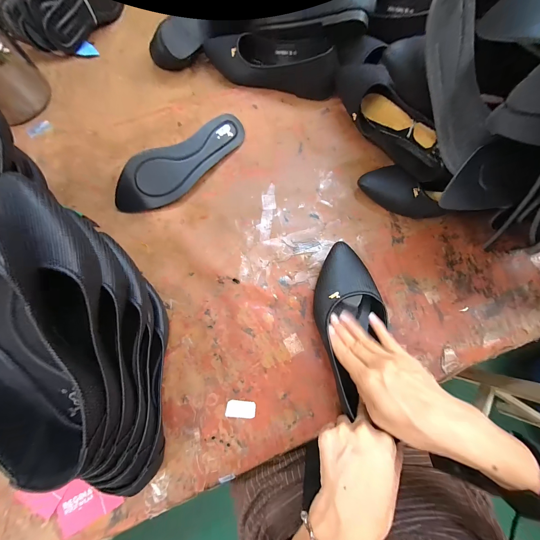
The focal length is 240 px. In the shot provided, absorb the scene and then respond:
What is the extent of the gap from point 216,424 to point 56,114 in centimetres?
59.4

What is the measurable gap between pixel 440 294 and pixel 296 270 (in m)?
0.225

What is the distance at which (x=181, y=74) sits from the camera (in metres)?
0.487

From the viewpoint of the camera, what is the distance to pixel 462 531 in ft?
0.885

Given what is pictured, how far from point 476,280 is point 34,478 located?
55.9 cm

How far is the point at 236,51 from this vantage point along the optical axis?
438 millimetres

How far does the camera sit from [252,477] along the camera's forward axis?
1.231 feet

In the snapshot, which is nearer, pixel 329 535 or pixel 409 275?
pixel 329 535

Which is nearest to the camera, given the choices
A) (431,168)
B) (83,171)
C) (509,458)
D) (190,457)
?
(509,458)

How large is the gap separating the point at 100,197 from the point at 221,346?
322 millimetres

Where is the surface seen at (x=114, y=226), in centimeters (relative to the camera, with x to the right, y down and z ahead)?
(-24.9, -7.0, 38.8)

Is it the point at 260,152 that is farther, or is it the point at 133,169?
the point at 260,152

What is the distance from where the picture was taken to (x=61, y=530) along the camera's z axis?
0.298 m

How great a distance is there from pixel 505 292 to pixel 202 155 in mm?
533

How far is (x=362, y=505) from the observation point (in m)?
0.220

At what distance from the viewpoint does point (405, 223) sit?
0.404 meters

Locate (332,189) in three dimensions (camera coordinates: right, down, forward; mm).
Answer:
(107, -138, 419)

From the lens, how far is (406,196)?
0.380 m

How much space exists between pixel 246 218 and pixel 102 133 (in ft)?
1.008

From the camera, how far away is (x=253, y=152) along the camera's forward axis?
433mm

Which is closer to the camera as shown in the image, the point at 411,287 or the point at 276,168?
the point at 411,287

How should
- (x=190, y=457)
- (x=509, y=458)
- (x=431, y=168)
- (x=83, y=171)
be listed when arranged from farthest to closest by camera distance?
(x=83, y=171) → (x=431, y=168) → (x=190, y=457) → (x=509, y=458)

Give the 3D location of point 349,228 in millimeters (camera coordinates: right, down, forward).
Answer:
(132, -69, 402)
